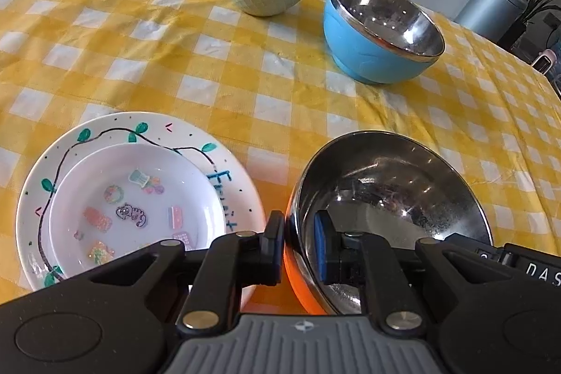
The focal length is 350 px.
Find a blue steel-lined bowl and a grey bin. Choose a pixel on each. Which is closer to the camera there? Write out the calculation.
Blue steel-lined bowl: pixel (372, 46), depth ≈ 29.8 cm
Grey bin: pixel (496, 6), depth ≈ 141.1 cm
Comparison: 29.8 < 141.1
Closer: blue steel-lined bowl
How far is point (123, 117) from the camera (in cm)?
21.3
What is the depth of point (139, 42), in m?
0.286
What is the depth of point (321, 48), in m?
0.376
